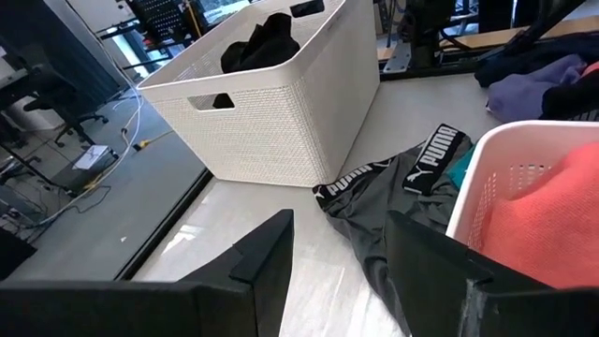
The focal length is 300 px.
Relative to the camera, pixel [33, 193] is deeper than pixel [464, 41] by 2.239 metres.
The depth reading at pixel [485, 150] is 0.153 metres.
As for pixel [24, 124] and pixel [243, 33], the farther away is pixel [24, 124].
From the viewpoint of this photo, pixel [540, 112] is 0.389 metres away.
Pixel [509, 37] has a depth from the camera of 0.651 metres.
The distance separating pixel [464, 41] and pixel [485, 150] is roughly 0.674 metres.
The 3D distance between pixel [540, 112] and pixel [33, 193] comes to 3.902 metres.
